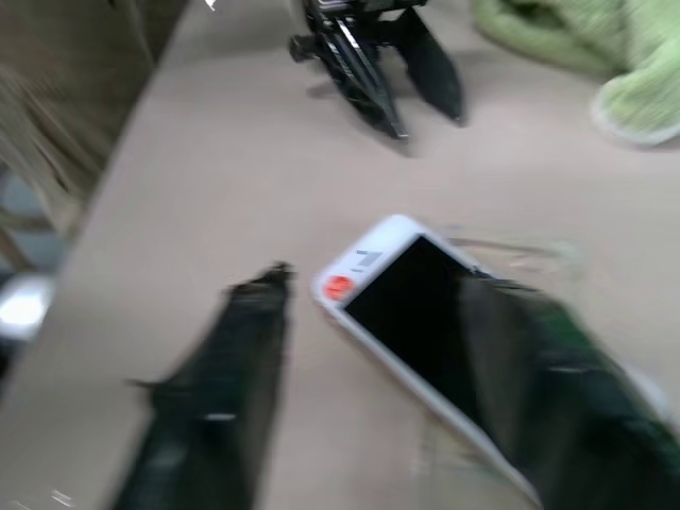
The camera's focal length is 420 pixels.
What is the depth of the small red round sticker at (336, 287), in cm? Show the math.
Physical size: about 1.2 cm
Edges: (328, 297), (347, 277)
Size in the image = sqrt((347 - 328)^2 + (297 - 277)^2) = 28 px
Depth = focal length * physical size / size in the image = 420 * 1.2 / 28 = 18.0 cm
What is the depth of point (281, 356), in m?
0.083
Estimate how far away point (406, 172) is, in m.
0.219
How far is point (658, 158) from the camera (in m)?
0.219
